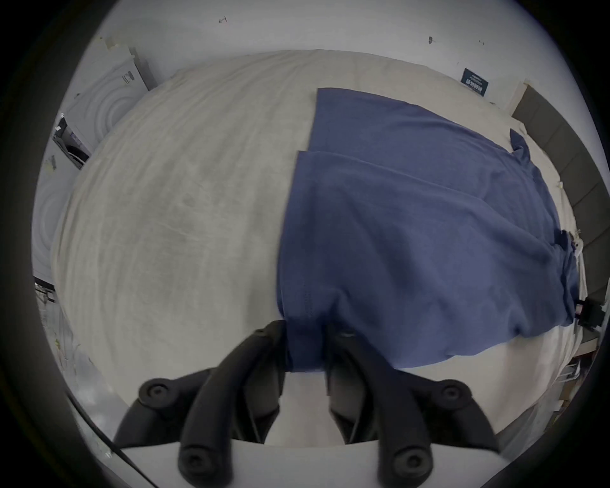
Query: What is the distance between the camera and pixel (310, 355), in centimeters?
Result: 10.5 centimeters
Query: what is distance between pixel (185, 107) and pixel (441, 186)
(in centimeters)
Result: 45.2 centimeters
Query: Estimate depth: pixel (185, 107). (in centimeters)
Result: 24.0 centimeters
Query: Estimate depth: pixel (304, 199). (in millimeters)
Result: 142 millimeters
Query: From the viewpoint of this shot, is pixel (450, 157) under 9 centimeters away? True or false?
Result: False
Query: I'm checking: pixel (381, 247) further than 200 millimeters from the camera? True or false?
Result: False
